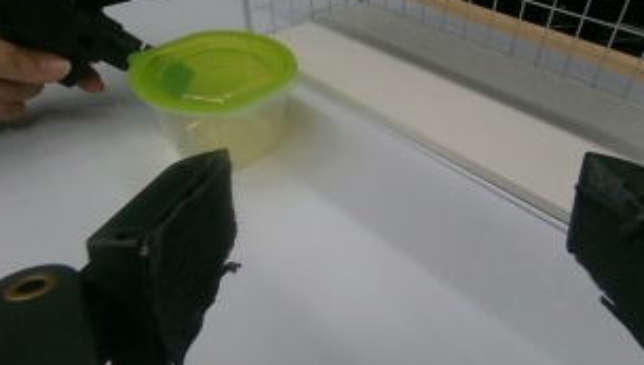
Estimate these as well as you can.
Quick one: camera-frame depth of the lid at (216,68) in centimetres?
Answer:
33 centimetres
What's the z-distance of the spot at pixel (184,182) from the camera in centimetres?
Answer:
8 centimetres
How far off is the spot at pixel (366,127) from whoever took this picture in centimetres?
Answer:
35 centimetres
